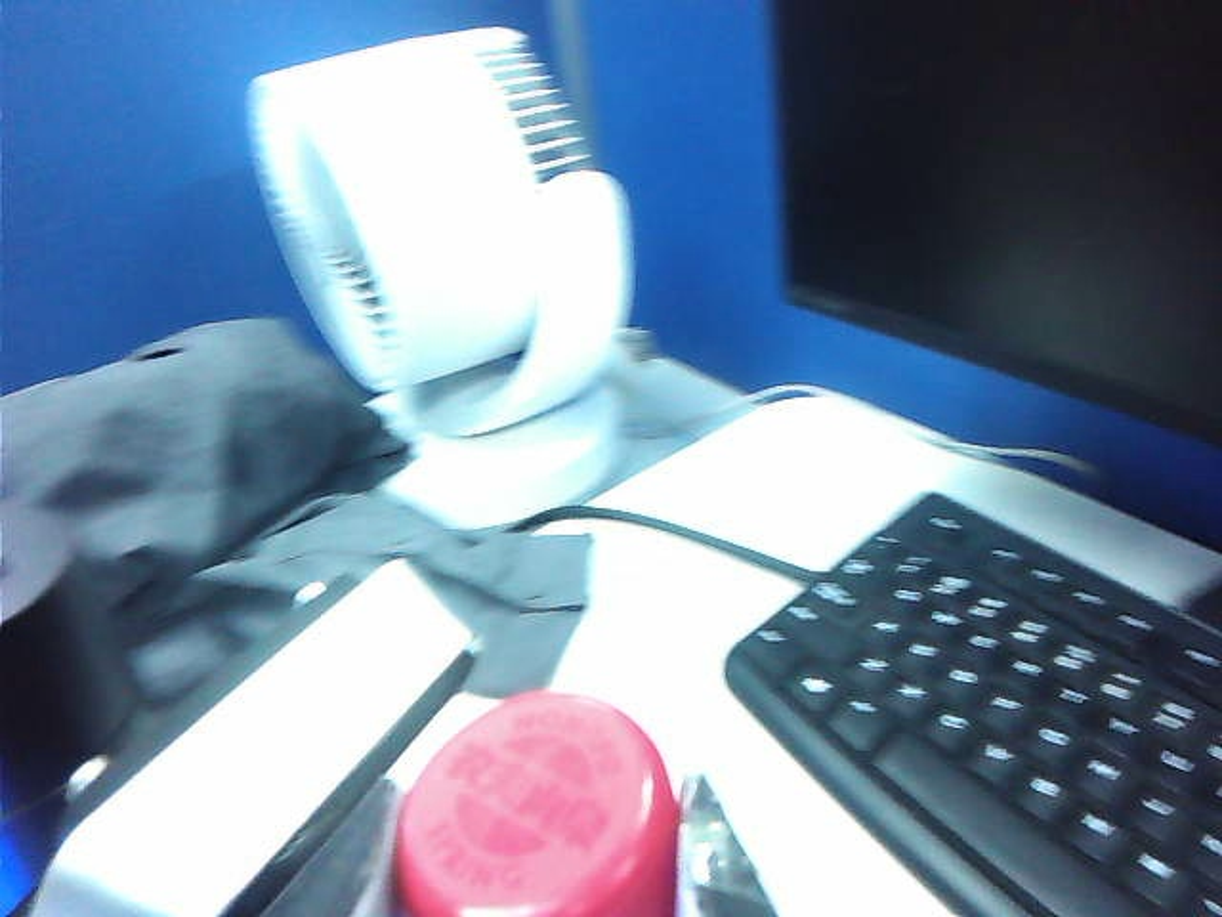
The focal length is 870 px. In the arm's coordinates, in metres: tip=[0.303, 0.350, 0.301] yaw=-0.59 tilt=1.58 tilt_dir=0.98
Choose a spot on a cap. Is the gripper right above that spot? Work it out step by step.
Cap: at (539, 828)
Where the gripper would land: (541, 793)
Offset right in the image ≈ 0.002 m
Offset up in the image ≈ -0.008 m
Image right, in the arm's axes = (cos(yaw), sin(yaw)) = (cos(-0.59), sin(-0.59)) = (0.831, -0.556)
Image up, in the arm's axes = (-sin(yaw), cos(yaw)) = (0.556, 0.831)
Move = offset right × image right + offset up × image up = 0.002 × (0.831, -0.556) + (-0.008) × (0.556, 0.831) = (-0.003, -0.008) m
New position = tip + move = (0.303, 0.350) + (-0.003, -0.008) = (0.300, 0.342) m
Length of the move = √((-0.003)² + (-0.008)²) = 0.009 m
Lined up (within 0.02 m)? 0.009 < 0.02, so yes
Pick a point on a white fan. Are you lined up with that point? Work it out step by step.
White fan: at (461, 251)
Where the gripper would land: (541, 793)
Offset right in the image ≈ -0.094 m
Offset up in the image ≈ 0.392 m
Image right, in the arm's axes = (cos(yaw), sin(yaw)) = (cos(-0.59), sin(-0.59)) = (0.831, -0.556)
Image up, in the arm's axes = (-sin(yaw), cos(yaw)) = (0.556, 0.831)
Move = offset right × image right + offset up × image up = -0.094 × (0.831, -0.556) + 0.392 × (0.556, 0.831) = (0.140, 0.378) m
New position = tip + move = (0.303, 0.350) + (0.140, 0.378) = (0.443, 0.728) m
Length of the move = √(0.140² + 0.378²) = 0.403 m
Lined up (within 0.02 m)? 0.403 ≥ 0.02, so no
